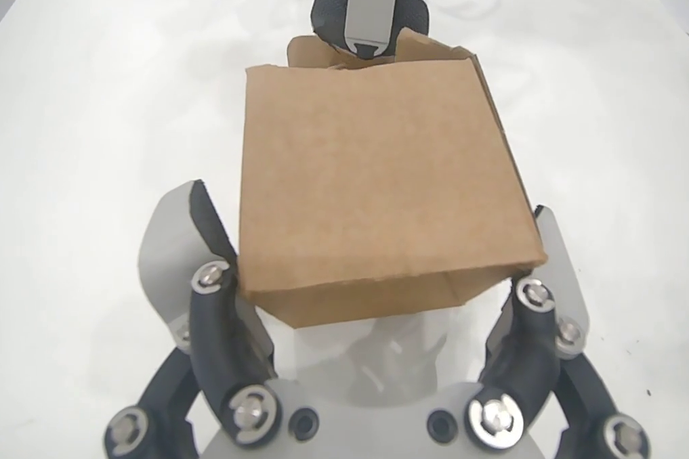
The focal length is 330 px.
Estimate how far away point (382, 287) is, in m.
0.086
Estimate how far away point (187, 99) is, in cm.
20.6
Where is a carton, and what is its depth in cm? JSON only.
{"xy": [359, 139], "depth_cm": 9.6}
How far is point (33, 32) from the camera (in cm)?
23.2
